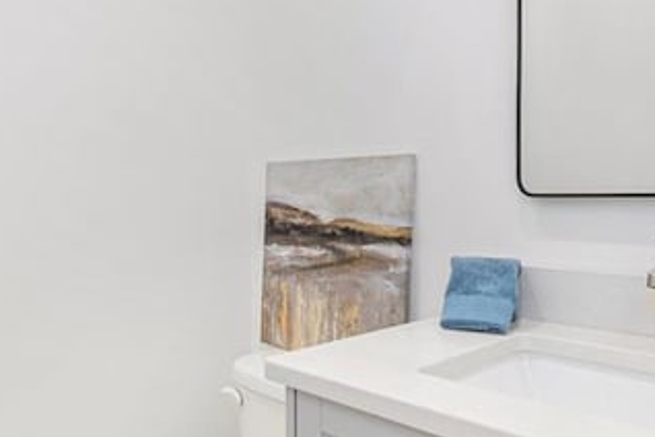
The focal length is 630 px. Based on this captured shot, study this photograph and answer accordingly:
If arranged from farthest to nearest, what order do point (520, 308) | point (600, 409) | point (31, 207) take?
point (31, 207) → point (520, 308) → point (600, 409)

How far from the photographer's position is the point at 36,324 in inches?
57.1

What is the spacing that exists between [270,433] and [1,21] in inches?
42.7

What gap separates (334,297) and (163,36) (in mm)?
807

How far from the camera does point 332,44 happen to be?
5.17 ft

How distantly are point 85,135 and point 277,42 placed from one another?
0.56 metres

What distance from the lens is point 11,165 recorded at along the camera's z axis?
4.62ft

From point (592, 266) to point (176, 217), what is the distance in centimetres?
104

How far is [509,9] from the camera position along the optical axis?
1.25 metres

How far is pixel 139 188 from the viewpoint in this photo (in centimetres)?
161

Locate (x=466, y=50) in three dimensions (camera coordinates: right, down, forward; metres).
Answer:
(0.29, -0.35, 1.31)

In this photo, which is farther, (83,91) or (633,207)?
(83,91)

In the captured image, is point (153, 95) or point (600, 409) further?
point (153, 95)

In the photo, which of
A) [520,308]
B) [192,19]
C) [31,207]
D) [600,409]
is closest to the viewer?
[600,409]

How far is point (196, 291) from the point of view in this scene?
5.65 ft

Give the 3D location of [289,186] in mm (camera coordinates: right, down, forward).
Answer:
(-101, -85, 1682)

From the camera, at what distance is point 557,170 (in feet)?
3.84

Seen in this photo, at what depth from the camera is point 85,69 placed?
151 centimetres

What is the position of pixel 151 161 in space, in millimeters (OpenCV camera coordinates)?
(-452, -146, 1630)

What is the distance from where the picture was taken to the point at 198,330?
67.8 inches

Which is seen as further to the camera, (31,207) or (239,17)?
(239,17)

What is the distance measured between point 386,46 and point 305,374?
85 cm

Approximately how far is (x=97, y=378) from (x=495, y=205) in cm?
102
